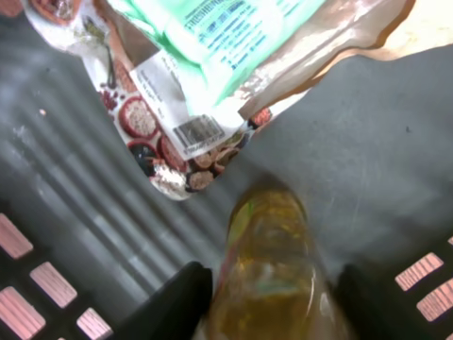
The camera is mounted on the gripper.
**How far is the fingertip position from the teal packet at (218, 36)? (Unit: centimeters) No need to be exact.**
8

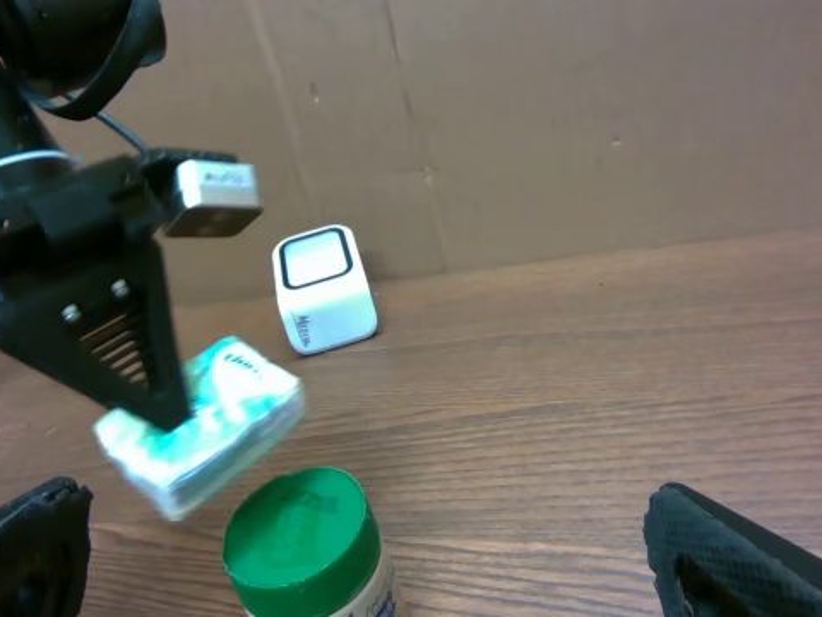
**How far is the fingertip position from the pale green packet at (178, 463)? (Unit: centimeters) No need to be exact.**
15

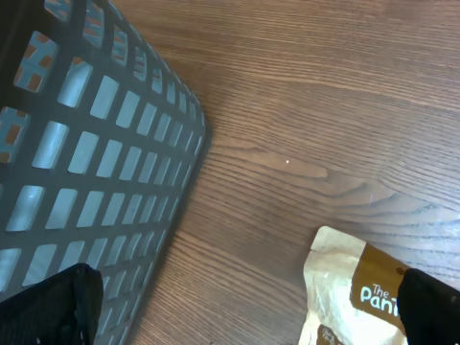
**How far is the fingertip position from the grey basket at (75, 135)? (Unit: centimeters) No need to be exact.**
14

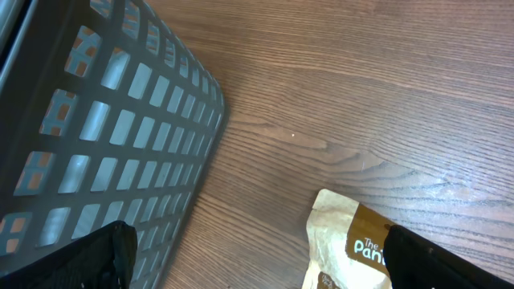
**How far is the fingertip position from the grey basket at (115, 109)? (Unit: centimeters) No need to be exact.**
14

